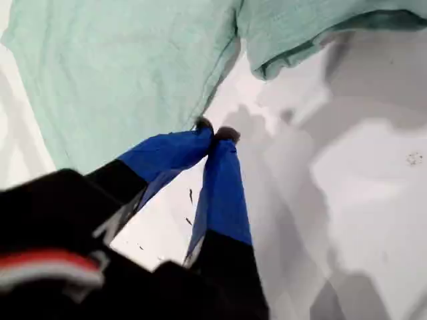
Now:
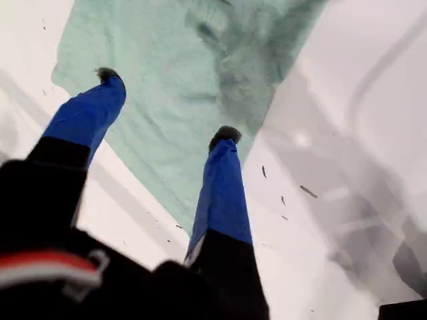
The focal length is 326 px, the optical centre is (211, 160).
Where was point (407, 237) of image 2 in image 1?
[320, 300]
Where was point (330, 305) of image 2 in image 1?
out of view
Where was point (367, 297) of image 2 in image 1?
out of view
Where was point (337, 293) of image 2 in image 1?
out of view
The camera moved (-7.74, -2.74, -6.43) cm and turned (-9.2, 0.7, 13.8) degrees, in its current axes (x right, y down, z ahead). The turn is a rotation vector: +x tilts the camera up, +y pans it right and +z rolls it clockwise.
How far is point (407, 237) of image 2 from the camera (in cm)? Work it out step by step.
Match in image 1: (320, 300)
Lens distortion: small
With the camera's turn undone = (320, 300) rotated by (9.2, -0.7, -13.8) degrees = (333, 214)
Disparity in x = 333 - 407 = -74 px
Pixels from centre = 333 - 211 = 122 px
Depth = (focal length * move right - pixels from centre * move ahead) / disparity = (326 * (-7.74) - 122 * (-6.43)) / (-74) = (-2523.24 - (-784.46)) / (-74) = -1738.78 / (-74) = 23.5 cm
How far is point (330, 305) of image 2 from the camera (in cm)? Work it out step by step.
Match in image 1: out of view, so can't triangulate
Depth by eye ~ 30.0 cm
